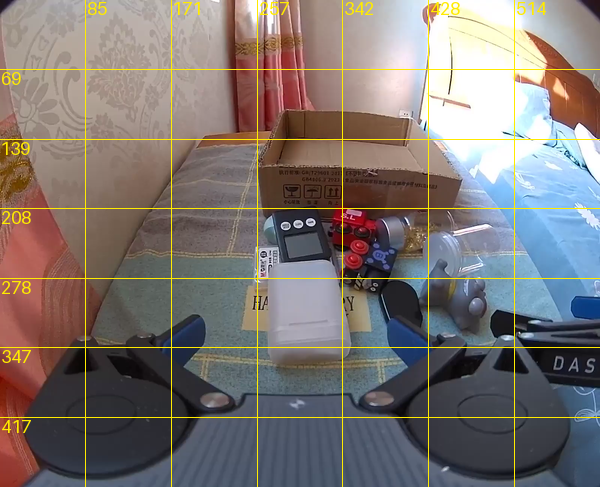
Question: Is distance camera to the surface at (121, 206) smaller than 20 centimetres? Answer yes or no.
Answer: no

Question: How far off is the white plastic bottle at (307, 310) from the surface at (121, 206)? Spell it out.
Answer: twenty-eight centimetres

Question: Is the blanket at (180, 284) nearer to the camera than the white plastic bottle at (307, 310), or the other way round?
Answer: the white plastic bottle

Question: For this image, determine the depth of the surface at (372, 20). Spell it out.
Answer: one hundred four centimetres

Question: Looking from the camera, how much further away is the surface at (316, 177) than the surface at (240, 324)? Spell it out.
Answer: six centimetres

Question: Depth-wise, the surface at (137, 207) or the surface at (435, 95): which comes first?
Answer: the surface at (137, 207)

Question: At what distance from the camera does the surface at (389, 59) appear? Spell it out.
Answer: one hundred twenty centimetres

